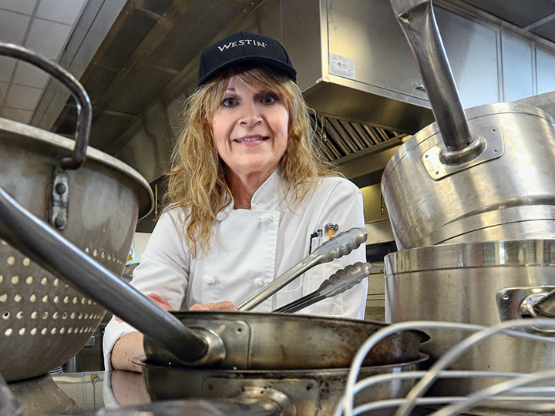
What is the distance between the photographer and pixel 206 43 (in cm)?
223

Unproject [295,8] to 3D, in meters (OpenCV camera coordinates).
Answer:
(0.07, -0.79, 1.88)

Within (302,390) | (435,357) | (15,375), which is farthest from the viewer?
(435,357)

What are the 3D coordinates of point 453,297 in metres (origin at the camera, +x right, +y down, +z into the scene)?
(0.13, 0.07, 0.36)

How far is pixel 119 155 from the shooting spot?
10.9 ft

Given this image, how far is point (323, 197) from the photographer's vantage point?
0.95m

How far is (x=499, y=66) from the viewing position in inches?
91.7

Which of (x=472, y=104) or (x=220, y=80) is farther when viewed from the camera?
(x=472, y=104)

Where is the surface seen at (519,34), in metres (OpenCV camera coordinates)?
(1.19, -0.86, 2.42)

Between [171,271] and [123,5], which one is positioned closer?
[171,271]

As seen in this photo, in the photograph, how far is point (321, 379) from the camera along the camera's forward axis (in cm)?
25

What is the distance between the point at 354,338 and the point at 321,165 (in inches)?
33.0

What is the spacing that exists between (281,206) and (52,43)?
6.65ft

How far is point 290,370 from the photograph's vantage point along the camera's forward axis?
0.80 feet

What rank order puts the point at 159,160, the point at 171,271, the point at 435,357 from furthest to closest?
1. the point at 159,160
2. the point at 171,271
3. the point at 435,357

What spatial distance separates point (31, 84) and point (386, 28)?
6.68 ft

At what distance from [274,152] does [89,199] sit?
25.4 inches

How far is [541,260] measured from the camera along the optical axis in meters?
0.34

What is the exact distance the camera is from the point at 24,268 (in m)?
0.28

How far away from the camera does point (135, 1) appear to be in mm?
1780

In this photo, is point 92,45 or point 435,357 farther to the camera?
point 92,45

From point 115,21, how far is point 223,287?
1.50 m

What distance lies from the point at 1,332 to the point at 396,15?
1.16 feet
